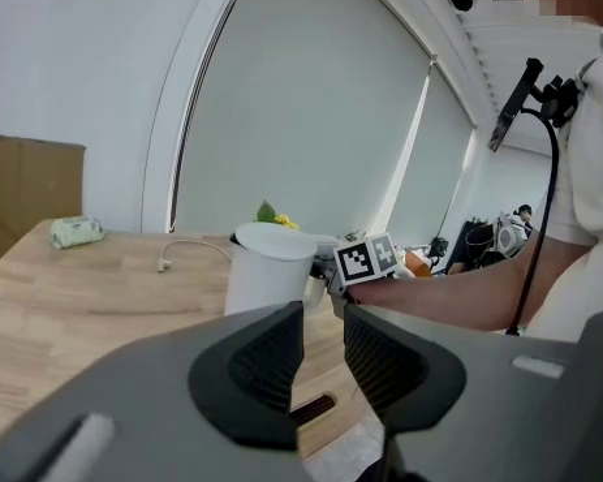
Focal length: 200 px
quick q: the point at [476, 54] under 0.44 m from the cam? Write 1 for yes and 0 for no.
0
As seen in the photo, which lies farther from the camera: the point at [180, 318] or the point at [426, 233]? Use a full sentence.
In terms of distance to the camera, between the point at [180, 318] and the point at [426, 233] the larger belongs to the point at [426, 233].
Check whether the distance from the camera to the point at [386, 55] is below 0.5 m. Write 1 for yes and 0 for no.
0
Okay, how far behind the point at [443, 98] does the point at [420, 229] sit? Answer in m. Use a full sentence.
The depth of the point at [420, 229] minus the depth of the point at [443, 98] comes out to 0.8 m.
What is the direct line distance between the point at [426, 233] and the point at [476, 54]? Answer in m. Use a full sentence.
The vector from the point at [426, 233] to the point at [476, 54] has a length of 2.4 m.
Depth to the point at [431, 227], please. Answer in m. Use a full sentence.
Seen from the camera, the point at [431, 227] lies at a depth of 2.5 m.
